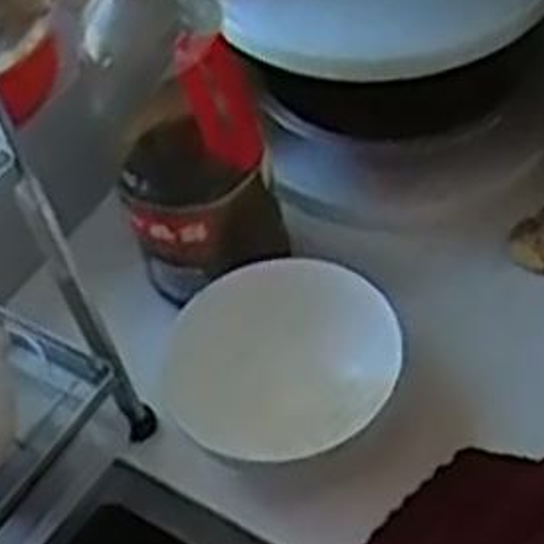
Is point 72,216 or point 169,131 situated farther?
point 72,216

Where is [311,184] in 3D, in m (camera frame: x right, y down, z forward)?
(0.024, -0.052, 0.783)

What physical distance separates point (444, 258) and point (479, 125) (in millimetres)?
93

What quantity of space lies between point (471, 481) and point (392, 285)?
0.517 ft

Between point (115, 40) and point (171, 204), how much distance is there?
4.25 inches

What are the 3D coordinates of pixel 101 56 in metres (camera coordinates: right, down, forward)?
(-0.082, -0.105, 0.647)

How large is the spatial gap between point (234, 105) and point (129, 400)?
178mm

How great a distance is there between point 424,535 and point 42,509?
22.0cm

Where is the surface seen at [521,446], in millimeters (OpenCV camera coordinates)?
(158, 111, 800)

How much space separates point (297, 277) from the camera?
70.7 centimetres

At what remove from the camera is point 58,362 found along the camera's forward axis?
0.71m

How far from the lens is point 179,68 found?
658mm

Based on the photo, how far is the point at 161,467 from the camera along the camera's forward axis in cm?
72.8

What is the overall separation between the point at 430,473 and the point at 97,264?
9.18 inches

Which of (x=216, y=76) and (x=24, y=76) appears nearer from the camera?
(x=216, y=76)

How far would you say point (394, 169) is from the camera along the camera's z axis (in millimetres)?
853

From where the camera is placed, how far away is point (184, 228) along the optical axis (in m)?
0.71

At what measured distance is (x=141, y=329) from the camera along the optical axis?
775 mm

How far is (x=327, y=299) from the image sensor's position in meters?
0.70

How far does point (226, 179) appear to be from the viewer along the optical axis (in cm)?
70.7
